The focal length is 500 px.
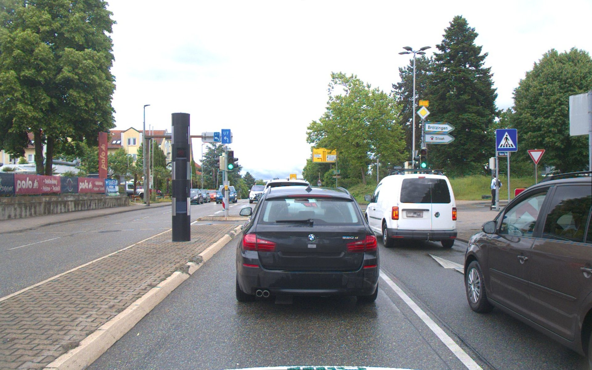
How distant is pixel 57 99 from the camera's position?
38728 mm

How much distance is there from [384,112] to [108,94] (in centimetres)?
2839

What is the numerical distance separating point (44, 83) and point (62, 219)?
15185 mm

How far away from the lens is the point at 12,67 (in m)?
34.7

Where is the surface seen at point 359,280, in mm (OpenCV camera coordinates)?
(655, 1049, 5566)

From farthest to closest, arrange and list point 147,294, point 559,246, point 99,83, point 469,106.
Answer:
point 469,106, point 99,83, point 147,294, point 559,246

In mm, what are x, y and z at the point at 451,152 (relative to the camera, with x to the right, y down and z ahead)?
(18399, -3408, 60765)

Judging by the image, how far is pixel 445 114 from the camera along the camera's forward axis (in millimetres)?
58938

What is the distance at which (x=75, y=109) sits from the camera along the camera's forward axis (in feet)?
124

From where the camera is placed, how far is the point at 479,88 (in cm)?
5808

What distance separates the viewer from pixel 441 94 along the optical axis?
5980 cm

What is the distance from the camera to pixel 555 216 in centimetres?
449

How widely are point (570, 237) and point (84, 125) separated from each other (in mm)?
39501

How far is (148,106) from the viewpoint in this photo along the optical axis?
151 ft

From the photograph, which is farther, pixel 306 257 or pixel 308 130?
pixel 308 130

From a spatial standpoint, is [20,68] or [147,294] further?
[20,68]

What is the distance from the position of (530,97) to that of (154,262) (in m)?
52.7

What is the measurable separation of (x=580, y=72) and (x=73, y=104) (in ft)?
160

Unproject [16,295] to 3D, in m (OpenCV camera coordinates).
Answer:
(-3.55, 1.36, 6.22)

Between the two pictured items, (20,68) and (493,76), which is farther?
(493,76)

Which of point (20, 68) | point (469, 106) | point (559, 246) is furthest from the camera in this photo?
point (469, 106)

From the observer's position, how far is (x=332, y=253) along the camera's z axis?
5.65m

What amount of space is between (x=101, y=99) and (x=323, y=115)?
24.5 meters
